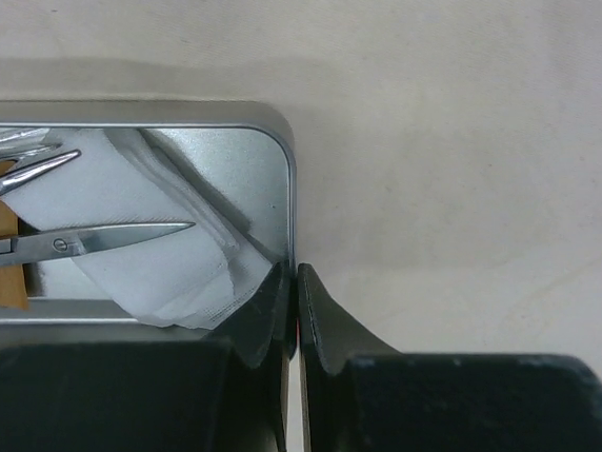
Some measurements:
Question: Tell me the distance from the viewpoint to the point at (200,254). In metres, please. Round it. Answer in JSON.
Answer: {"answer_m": 0.14}

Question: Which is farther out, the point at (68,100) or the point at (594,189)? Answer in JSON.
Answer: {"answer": "point at (594,189)"}

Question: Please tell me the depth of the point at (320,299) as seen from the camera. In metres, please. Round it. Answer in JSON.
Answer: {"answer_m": 0.11}

